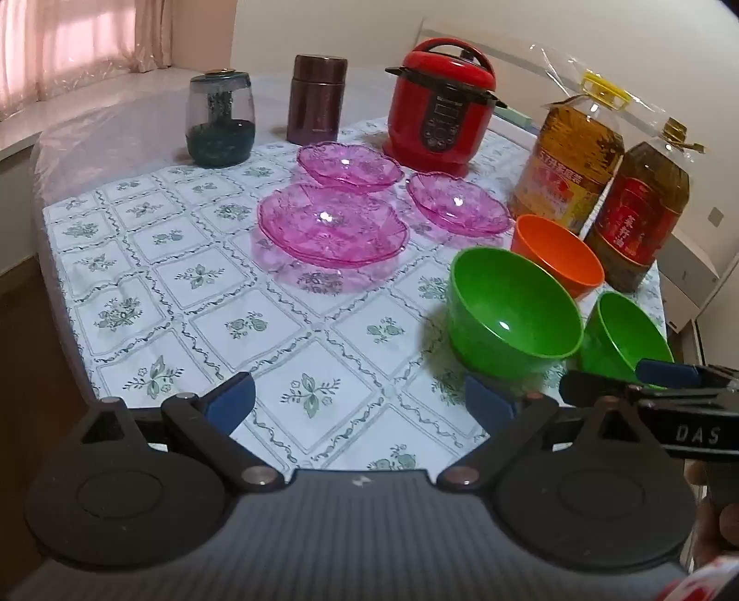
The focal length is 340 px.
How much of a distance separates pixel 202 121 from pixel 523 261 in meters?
0.521

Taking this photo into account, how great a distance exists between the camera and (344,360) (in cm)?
30.4

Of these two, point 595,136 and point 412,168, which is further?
point 412,168

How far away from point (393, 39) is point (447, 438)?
6.901 feet

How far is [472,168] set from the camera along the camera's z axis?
0.769 metres

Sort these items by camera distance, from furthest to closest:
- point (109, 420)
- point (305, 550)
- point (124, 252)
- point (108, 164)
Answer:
point (108, 164)
point (124, 252)
point (109, 420)
point (305, 550)

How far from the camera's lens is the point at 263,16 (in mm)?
1000

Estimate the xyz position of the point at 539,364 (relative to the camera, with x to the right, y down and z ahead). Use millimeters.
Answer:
(151, 61, 259)

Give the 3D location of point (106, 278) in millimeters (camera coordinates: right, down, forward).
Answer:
(-274, -16, 298)

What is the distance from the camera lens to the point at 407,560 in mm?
39

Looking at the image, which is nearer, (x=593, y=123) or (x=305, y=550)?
(x=305, y=550)

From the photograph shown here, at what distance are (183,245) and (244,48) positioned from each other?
1166mm

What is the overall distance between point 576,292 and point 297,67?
0.638 meters

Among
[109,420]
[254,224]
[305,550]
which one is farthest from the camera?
[254,224]

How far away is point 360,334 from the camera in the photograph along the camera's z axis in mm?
330

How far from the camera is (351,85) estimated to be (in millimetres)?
1173

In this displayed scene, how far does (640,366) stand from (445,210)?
1.423ft

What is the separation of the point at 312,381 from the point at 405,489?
236mm

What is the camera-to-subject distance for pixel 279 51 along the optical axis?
1176mm

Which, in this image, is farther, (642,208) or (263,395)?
(642,208)

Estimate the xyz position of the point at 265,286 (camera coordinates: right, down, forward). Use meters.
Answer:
(-0.100, -0.006, 0.352)

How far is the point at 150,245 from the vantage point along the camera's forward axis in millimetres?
354

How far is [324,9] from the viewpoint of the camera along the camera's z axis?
3.855 ft
